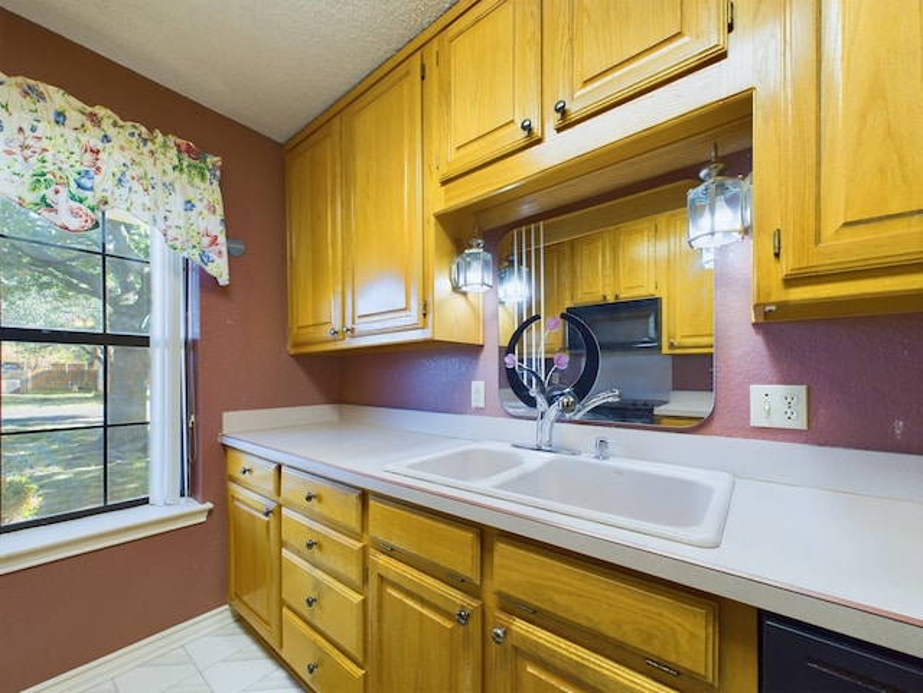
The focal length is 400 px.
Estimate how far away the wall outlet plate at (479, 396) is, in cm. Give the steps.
Edge pixels: (478, 380), (478, 408)
Actual span: about 11.7 cm
Apparent span = 408 - 380 = 28 px
Depth = focal length * actual span / apparent span = 400 * 11.7 / 28 = 167.1 cm
